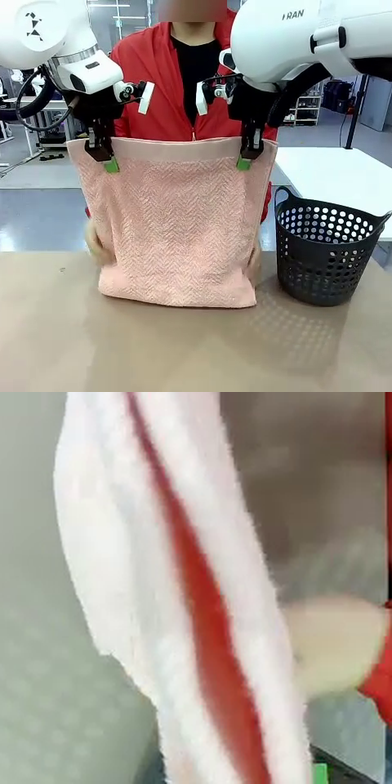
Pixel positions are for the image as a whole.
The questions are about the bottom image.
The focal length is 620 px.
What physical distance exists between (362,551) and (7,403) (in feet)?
1.071

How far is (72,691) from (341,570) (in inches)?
10.06

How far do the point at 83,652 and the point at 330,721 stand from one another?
0.794 ft

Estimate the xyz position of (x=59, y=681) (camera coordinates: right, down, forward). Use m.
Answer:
(-0.113, 0.075, 0.498)

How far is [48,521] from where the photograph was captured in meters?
0.474

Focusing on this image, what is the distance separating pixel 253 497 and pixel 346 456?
93 millimetres

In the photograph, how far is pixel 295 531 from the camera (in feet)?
1.724

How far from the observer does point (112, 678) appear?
0.508 metres

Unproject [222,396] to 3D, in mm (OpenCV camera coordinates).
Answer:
(19, -156, 490)

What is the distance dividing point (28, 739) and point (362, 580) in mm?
325

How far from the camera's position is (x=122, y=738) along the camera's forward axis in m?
0.520

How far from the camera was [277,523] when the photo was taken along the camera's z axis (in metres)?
0.520

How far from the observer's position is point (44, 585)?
1.580ft

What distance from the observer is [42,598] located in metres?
0.483

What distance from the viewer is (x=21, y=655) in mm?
486

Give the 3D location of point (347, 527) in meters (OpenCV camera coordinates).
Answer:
(0.133, -0.055, 0.536)

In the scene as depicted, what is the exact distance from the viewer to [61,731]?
505mm
